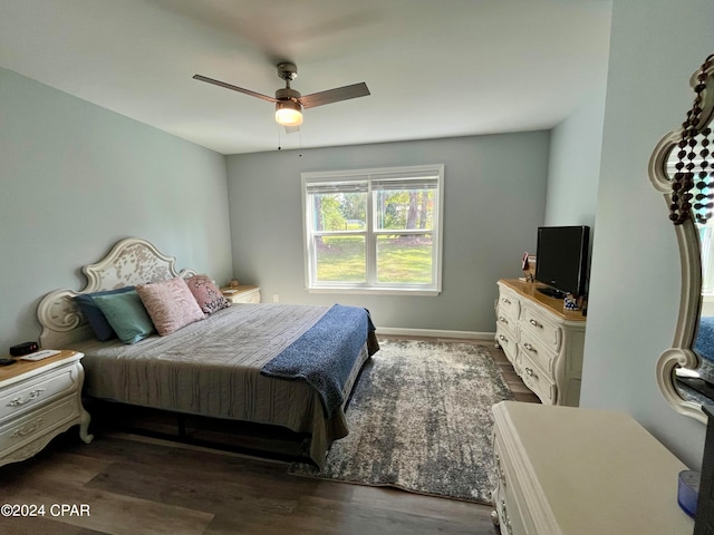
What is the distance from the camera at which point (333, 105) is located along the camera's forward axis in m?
2.47

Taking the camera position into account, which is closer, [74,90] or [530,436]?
[530,436]

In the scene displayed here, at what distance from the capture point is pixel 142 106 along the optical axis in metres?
2.46

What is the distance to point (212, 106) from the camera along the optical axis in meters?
2.47

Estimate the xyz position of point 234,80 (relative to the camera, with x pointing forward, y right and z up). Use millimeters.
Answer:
(2084, -911, 1393)

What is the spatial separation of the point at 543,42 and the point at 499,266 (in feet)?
7.78

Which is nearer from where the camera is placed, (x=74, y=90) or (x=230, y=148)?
(x=74, y=90)

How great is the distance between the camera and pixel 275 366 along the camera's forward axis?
5.70 ft

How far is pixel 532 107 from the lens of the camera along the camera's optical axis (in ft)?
8.46

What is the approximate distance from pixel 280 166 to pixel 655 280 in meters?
3.88

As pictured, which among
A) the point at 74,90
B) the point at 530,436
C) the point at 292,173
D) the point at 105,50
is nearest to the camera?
the point at 530,436

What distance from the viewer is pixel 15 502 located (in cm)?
150

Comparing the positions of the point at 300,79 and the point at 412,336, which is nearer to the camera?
the point at 300,79

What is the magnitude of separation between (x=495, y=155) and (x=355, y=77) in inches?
83.6

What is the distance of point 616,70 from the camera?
48.1 inches

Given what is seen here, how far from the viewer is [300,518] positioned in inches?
55.5

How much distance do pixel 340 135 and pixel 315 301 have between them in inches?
89.0

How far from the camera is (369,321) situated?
2.98m

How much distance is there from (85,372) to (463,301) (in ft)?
12.2

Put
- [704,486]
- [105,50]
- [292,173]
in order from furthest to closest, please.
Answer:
[292,173] > [105,50] > [704,486]

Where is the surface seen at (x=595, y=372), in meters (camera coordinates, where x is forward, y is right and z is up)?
(1.36, 1.16, -0.51)

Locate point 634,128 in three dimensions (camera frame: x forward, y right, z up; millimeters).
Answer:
(1114, 1105, 554)

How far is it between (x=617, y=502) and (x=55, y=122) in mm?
3709
